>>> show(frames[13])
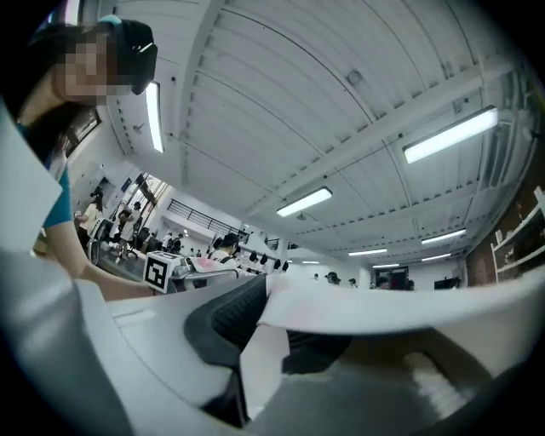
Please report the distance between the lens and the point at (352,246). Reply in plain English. The point at (352,246) sits about 12.8 feet away.
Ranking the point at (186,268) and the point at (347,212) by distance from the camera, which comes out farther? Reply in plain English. The point at (347,212), I'd say.
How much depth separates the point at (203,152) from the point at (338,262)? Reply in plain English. About 6.4 feet.
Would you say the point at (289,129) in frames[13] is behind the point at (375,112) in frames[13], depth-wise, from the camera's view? Yes.
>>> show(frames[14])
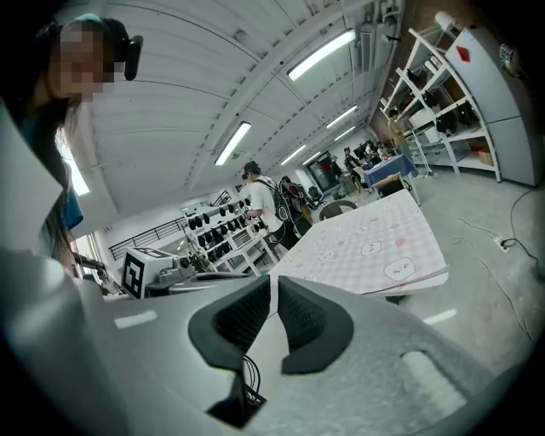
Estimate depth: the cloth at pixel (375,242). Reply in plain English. It's 1.3 feet away.
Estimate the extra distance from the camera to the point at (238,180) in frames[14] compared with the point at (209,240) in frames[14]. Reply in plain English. 6.2 feet more distance.
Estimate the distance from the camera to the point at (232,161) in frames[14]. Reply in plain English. The camera is 11.6 feet from the point at (232,161) in frames[14].
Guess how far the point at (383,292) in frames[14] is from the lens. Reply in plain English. 0.7 feet from the camera.
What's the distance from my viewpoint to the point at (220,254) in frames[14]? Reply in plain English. 8.9 feet or so.
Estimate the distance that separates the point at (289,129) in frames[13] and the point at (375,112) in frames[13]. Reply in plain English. It's about 3.2 feet.
